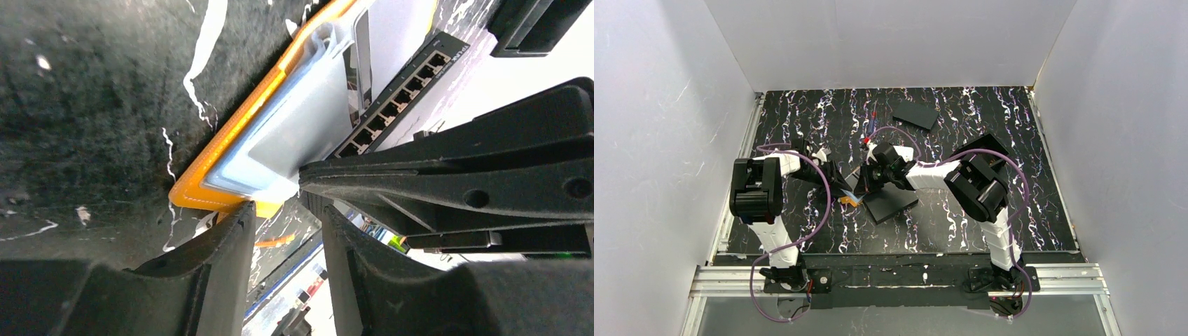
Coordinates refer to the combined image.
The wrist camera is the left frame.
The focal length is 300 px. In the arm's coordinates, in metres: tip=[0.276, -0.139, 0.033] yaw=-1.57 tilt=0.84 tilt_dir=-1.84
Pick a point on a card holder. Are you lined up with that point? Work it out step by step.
Card holder: pixel (280, 134)
Where the gripper would land if lowered straight down: (267, 189)
Offset right in the picture ≈ 0.010 m
Offset up in the picture ≈ 0.039 m
Picture right, in the arm's axes = (cos(yaw), sin(yaw)) = (cos(-1.57), sin(-1.57)) = (0.001, -1.000)
Picture up, in the arm's axes = (-sin(yaw), cos(yaw)) = (1.000, 0.001)
Move = offset right × picture right + offset up × picture up = 0.010 × (0.001, -1.000) + 0.039 × (1.000, 0.001) = (0.039, -0.010) m
New position = tip + move = (0.276, -0.139) + (0.039, -0.010) = (0.315, -0.149) m
Length of the move = √(0.039² + (-0.010)²) = 0.040 m
Lined up (within 0.02 m)? 0.040 ≥ 0.02, so no
